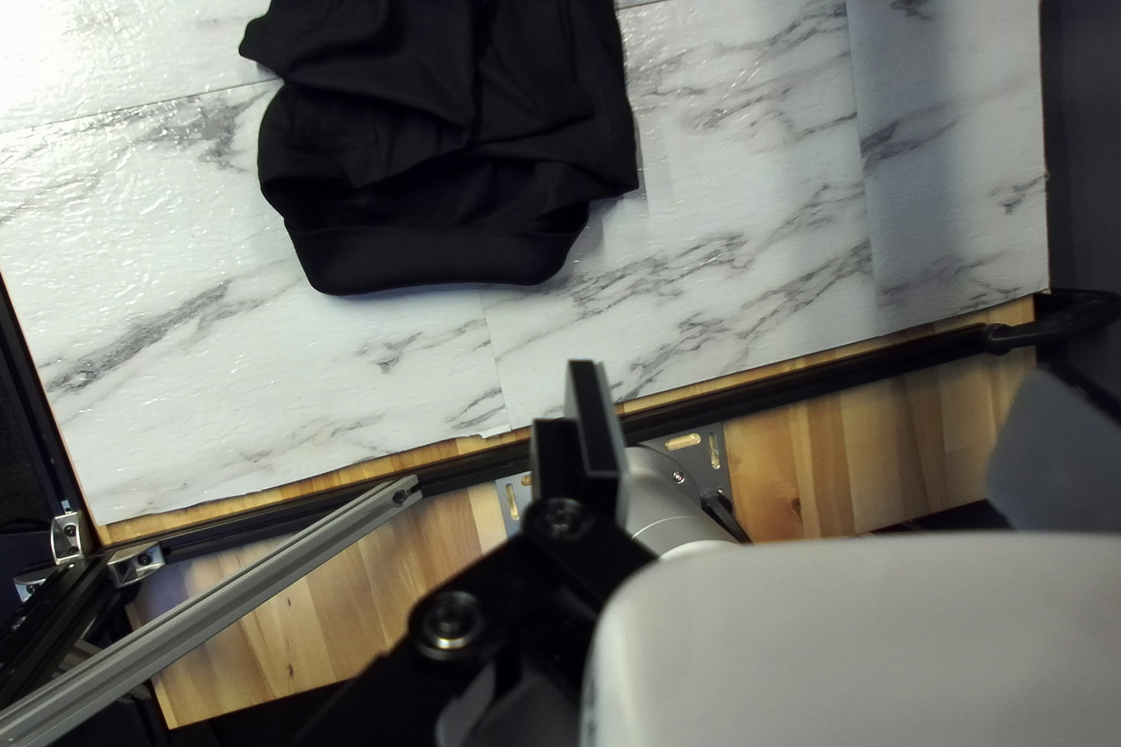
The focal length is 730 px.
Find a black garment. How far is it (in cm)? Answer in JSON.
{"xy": [447, 125], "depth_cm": 48.0}
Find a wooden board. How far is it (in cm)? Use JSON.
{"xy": [853, 460], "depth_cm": 61.1}
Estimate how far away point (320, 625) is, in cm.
56.9
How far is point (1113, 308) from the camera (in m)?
0.575
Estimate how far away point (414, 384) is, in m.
0.536
